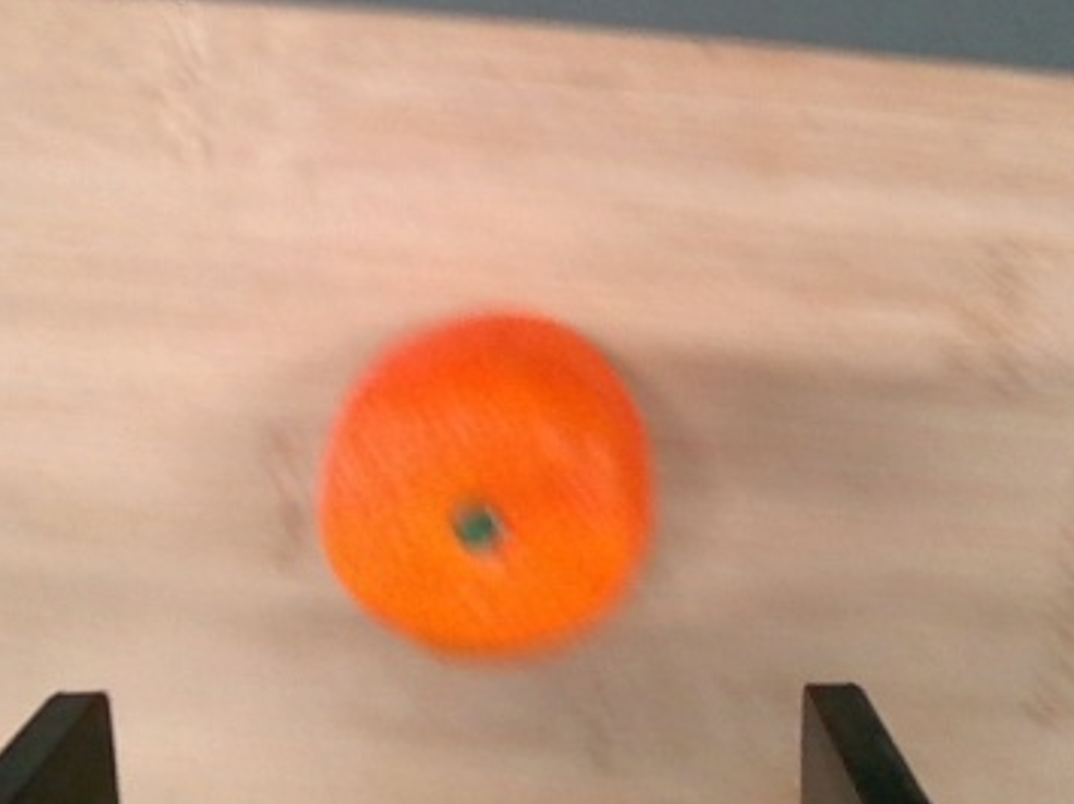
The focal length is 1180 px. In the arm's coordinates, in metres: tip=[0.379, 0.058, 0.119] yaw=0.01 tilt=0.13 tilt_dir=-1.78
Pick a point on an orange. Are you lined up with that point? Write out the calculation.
Orange: pixel (483, 496)
Spot straight below the gripper: (489, 590)
Offset right in the image ≈ -0.001 m
Offset up in the image ≈ 0.018 m
Image right, in the arm's axes = (cos(yaw), sin(yaw)) = (cos(0.01), sin(0.01)) = (1.000, 0.010)
Image up, in the arm's axes = (-sin(yaw), cos(yaw)) = (-0.010, 1.000)
Move = offset right × image right + offset up × image up = -0.001 × (1.000, 0.010) + 0.018 × (-0.010, 1.000) = (-0.001, 0.018) m
Target = tip + move = (0.379, 0.058) + (-0.001, 0.018) = (0.378, 0.076) m
Length of the move = √((-0.001)² + 0.018²) = 0.018 m
Lined up (within 0.02 m)? 0.018 < 0.02, so yes
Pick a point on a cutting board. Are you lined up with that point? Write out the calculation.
Cutting board: pixel (923, 314)
Spot straight below the gripper: (489, 590)
Offset right in the image ≈ 0.093 m
Offset up in the image ≈ 0.040 m
Image right, in the arm's axes = (cos(yaw), sin(yaw)) = (cos(0.01), sin(0.01)) = (1.000, 0.010)
Image up, in the arm's axes = (-sin(yaw), cos(yaw)) = (-0.010, 1.000)
Move = offset right × image right + offset up × image up = 0.093 × (1.000, 0.010) + 0.040 × (-0.010, 1.000) = (0.093, 0.041) m
Target = tip + move = (0.379, 0.058) + (0.093, 0.041) = (0.472, 0.099) m
Length of the move = √(0.093² + 0.041²) = 0.102 m
Lined up (within 0.02 m)? 0.102 ≥ 0.02, so no
